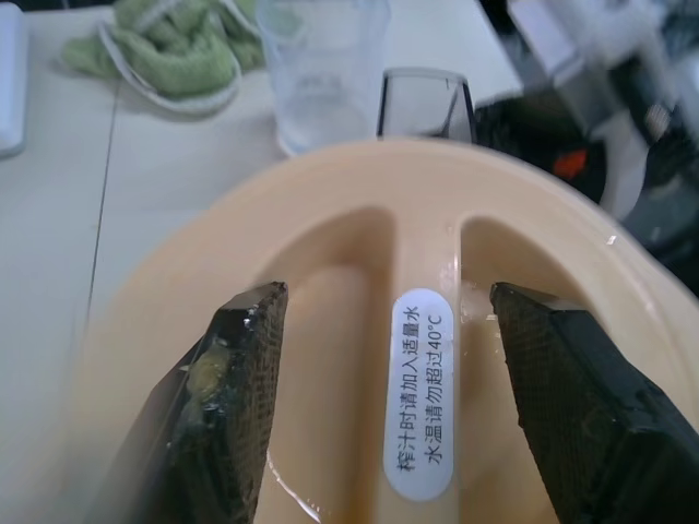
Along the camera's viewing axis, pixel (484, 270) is 11.8 cm out.
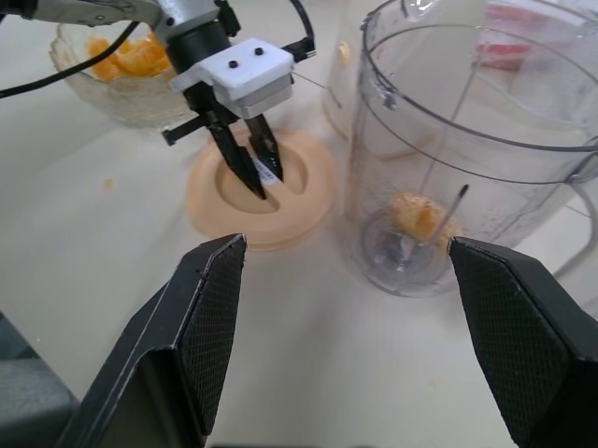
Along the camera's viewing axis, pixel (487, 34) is 20.6 cm out.
